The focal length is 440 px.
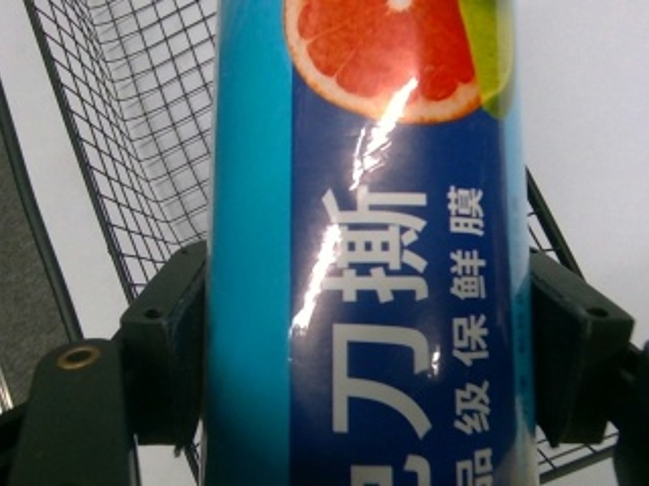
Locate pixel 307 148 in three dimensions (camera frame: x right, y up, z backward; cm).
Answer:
(-0.2, 1.1, -5.3)

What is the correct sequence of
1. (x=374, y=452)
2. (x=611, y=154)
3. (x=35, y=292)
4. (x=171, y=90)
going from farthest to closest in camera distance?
(x=35, y=292) → (x=171, y=90) → (x=611, y=154) → (x=374, y=452)

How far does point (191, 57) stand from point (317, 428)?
0.250 metres

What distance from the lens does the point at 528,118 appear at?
22.6 centimetres

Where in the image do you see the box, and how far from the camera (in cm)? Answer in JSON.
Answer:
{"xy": [366, 264], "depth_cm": 5.2}

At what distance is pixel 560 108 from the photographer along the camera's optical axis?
0.225 m

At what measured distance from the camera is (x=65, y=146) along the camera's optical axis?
254 millimetres

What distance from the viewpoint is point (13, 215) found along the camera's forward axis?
1.015 meters

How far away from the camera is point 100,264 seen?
0.245 meters

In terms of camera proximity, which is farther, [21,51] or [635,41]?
[21,51]

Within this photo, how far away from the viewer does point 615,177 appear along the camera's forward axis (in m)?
0.218

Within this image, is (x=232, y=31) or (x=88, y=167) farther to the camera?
(x=88, y=167)

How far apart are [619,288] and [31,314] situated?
1.126m

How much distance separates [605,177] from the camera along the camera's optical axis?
219mm

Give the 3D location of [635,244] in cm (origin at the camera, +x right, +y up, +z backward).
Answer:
(14.8, 0.0, -21.4)

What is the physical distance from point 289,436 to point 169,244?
20.8cm

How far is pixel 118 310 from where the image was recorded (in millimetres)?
242

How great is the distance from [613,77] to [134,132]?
0.839ft
